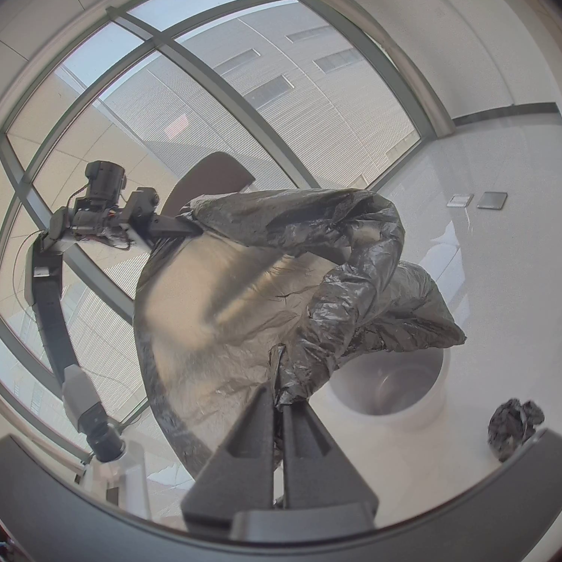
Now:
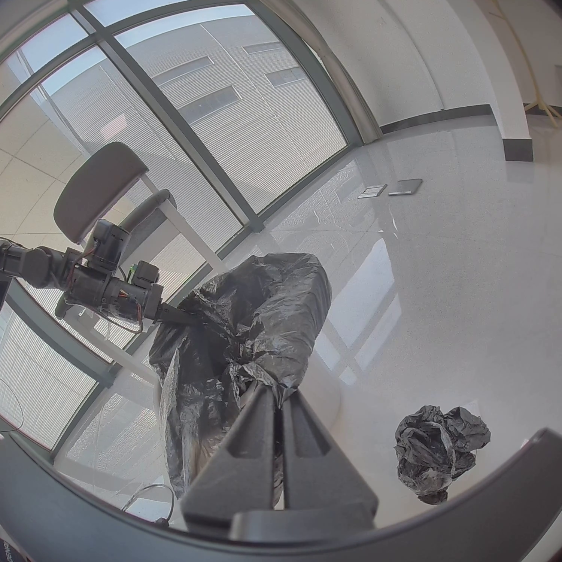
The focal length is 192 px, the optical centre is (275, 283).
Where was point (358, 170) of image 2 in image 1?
[436, 172]
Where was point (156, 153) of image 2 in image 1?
[239, 156]
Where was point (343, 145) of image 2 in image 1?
[416, 138]
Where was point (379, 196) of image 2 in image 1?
[468, 207]
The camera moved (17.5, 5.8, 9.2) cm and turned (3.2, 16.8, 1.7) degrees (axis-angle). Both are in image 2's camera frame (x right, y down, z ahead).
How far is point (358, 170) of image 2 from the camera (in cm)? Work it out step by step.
Same point in image 1: (436, 172)
Lens distortion: too large to triangulate
Estimated depth ≈ 110.0 cm
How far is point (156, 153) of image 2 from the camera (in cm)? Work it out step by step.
Same point in image 1: (239, 156)
Lens distortion: too large to triangulate
Estimated depth ≈ 97.9 cm
